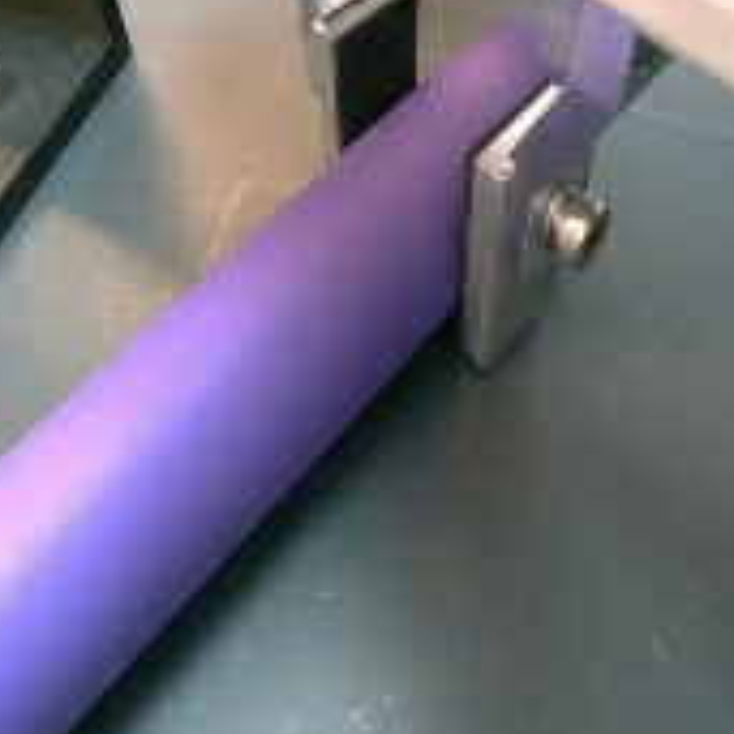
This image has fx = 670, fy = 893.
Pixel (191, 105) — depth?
approx. 19 centimetres
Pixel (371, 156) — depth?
approx. 14 centimetres
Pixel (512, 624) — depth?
approx. 12 centimetres
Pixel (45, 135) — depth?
approx. 18 centimetres
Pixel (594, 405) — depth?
approx. 13 centimetres
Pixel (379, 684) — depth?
approx. 11 centimetres
